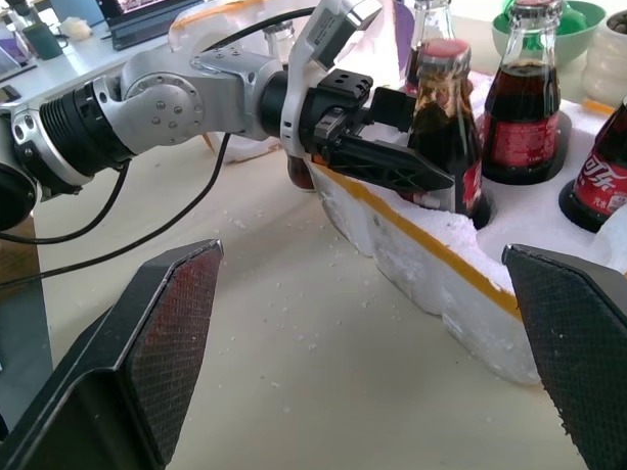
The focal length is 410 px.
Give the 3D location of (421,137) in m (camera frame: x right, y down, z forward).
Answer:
(0.066, -0.059, 0.245)

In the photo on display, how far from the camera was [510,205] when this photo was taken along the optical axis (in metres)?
0.28

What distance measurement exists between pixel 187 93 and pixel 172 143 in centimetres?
4.0

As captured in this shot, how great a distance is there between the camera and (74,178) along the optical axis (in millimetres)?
284

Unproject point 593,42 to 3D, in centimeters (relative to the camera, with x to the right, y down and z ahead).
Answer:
(31.4, -21.6, 45.3)

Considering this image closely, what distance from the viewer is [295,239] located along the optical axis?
0.41 meters

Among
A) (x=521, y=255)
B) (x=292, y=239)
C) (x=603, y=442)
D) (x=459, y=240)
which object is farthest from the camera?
(x=292, y=239)

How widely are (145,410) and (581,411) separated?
74mm

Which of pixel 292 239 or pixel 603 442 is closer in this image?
pixel 603 442

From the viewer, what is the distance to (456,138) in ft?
0.79

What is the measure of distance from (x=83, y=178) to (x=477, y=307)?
281 mm

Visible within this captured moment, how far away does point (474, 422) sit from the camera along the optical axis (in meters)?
0.26

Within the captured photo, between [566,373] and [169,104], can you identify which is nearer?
[566,373]

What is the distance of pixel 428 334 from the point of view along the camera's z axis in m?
0.31

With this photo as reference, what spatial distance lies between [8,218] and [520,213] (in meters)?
0.35

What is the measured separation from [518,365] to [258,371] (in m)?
0.18

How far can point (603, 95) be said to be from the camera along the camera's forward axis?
45.8 cm

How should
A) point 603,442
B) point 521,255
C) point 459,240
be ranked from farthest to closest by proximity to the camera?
point 459,240 → point 521,255 → point 603,442

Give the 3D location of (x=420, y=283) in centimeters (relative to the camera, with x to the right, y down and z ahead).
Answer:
(7.6, 3.4, 28.8)

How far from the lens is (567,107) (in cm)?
29.9

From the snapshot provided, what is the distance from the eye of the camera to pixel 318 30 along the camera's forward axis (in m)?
0.24

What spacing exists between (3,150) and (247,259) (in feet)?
0.71

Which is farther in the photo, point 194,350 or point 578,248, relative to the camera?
point 578,248
